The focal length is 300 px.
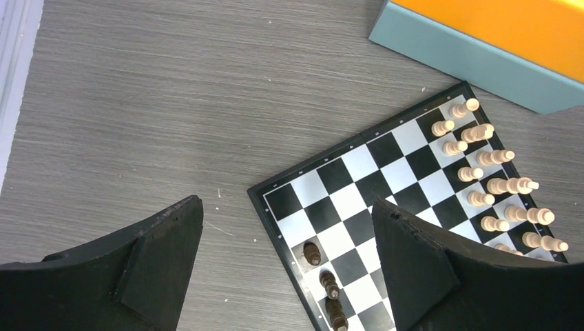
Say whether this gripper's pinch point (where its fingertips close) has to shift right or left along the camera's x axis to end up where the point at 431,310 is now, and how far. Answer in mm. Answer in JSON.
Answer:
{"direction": "right", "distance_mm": 43}

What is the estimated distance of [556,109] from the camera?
332 millimetres

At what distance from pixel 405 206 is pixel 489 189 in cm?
9.6

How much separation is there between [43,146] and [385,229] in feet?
1.285

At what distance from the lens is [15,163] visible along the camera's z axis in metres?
0.336

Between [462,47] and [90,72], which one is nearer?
[462,47]

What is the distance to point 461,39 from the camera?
0.946 ft

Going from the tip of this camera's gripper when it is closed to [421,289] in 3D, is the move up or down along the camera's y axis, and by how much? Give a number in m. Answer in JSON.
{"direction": "down", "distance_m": 0.021}

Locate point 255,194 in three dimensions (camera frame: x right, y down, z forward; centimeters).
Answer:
(-3.9, 3.0, 32.5)

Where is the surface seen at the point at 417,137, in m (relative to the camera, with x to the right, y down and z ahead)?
(0.142, -0.034, 0.335)

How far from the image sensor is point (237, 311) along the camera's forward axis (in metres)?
0.329

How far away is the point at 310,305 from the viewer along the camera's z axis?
1.040 feet

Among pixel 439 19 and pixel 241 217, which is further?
pixel 241 217

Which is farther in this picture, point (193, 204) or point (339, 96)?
point (339, 96)

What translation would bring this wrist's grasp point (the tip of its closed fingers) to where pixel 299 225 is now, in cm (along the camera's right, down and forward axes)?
(1.0, 4.5, 17.4)

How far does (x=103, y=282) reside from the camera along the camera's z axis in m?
0.070

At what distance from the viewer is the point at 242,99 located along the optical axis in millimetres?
349

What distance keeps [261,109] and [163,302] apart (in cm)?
27.2

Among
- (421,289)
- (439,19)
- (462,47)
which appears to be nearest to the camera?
(421,289)

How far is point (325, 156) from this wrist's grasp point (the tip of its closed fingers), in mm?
189

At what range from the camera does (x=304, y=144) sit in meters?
0.347

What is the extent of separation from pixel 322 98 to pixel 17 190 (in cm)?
36.4

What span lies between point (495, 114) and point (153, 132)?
16.02 inches

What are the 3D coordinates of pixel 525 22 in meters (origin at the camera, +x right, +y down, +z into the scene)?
(0.194, -0.120, 0.244)

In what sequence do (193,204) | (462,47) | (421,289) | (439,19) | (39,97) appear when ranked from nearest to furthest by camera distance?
(421,289), (193,204), (439,19), (462,47), (39,97)

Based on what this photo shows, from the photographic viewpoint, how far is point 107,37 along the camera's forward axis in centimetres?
35.1

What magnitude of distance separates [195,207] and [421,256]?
9.5cm
